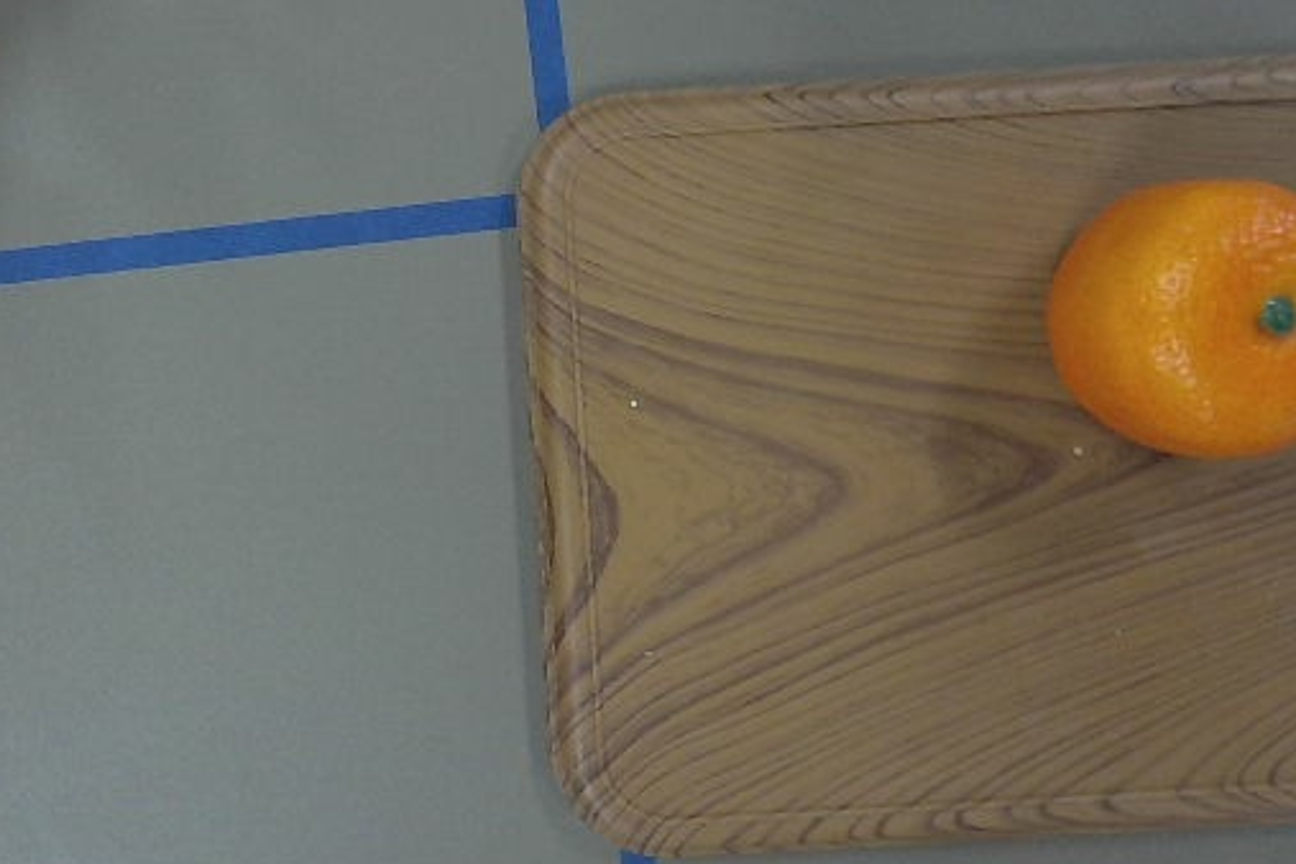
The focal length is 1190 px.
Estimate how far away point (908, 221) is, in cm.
33.8
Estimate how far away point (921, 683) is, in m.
0.335
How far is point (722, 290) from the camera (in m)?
0.339
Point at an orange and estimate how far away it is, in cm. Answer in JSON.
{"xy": [1182, 318], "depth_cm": 28.6}
